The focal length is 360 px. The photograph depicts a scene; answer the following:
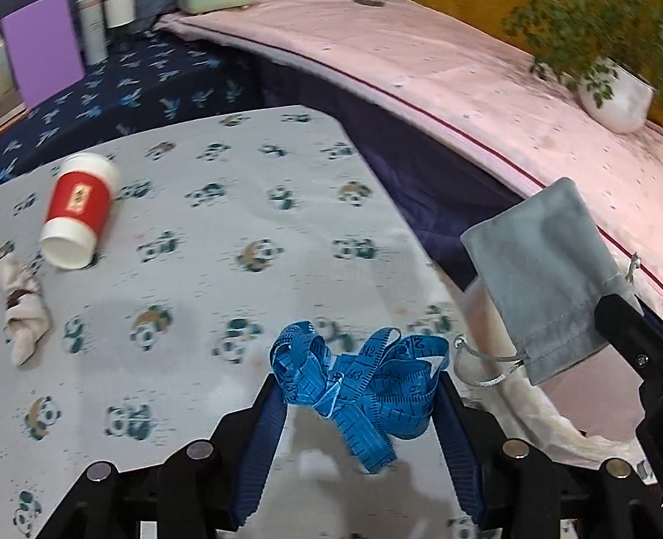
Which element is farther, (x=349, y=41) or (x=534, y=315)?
(x=349, y=41)

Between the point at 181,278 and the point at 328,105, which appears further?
the point at 328,105

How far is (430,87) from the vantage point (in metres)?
0.43

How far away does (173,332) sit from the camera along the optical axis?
23.8cm

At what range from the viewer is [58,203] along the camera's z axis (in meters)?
0.24

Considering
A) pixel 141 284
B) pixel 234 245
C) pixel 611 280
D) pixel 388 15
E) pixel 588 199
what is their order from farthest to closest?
1. pixel 388 15
2. pixel 588 199
3. pixel 234 245
4. pixel 141 284
5. pixel 611 280

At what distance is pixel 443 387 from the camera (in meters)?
0.10

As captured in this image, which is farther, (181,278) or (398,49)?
(398,49)

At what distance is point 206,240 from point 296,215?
82mm

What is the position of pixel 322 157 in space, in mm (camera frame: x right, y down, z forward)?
(-11, -122, 379)

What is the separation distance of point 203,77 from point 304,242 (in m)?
0.56

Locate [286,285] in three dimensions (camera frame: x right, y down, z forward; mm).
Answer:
(-34, 12, 271)

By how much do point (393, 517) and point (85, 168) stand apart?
0.35 meters

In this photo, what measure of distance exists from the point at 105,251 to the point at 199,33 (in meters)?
0.62

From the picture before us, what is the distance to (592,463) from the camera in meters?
0.18

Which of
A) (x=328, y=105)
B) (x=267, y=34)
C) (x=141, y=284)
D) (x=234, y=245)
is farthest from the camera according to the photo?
(x=328, y=105)

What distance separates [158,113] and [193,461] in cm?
70.7

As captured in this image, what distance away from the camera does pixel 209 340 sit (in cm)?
23.6

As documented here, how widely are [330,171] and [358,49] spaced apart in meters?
0.29

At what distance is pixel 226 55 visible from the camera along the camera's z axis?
655mm

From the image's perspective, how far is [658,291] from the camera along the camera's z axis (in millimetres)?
286

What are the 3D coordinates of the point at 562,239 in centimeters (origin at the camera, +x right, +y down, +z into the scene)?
(11.5, -1.6, 15.5)

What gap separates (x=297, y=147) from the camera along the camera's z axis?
386 mm
